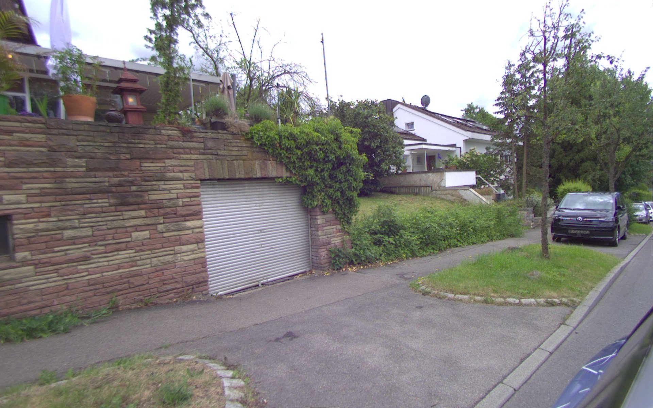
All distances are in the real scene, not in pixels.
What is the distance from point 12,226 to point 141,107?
2176mm

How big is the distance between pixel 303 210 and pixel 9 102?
4.89 meters

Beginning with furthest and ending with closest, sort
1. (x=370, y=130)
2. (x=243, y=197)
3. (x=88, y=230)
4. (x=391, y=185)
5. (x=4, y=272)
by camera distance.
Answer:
1. (x=391, y=185)
2. (x=370, y=130)
3. (x=243, y=197)
4. (x=88, y=230)
5. (x=4, y=272)

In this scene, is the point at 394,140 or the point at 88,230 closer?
the point at 88,230

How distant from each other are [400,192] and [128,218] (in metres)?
16.4

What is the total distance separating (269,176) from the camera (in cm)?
653

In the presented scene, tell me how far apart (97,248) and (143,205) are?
0.80 m

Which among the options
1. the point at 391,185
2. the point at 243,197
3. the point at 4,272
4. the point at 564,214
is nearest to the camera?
the point at 4,272

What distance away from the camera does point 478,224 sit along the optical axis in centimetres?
1258

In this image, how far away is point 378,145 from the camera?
54.2ft

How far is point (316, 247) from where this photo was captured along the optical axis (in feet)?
24.3

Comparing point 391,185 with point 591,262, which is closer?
point 591,262

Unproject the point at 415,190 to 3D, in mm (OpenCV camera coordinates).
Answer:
(5238, -494, 18917)

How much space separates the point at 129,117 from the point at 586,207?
46.5 ft

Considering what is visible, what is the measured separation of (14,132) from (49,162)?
0.46 meters

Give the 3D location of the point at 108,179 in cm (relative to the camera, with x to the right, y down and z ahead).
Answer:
(-292, -27, 462)

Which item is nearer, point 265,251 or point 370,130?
point 265,251

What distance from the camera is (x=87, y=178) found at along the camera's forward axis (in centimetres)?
447

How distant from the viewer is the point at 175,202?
5190mm

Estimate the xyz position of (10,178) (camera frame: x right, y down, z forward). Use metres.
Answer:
(-3.65, -0.25, 3.96)

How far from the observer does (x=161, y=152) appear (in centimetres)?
510

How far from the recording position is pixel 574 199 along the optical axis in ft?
47.8

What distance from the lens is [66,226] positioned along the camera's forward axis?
4.27 metres
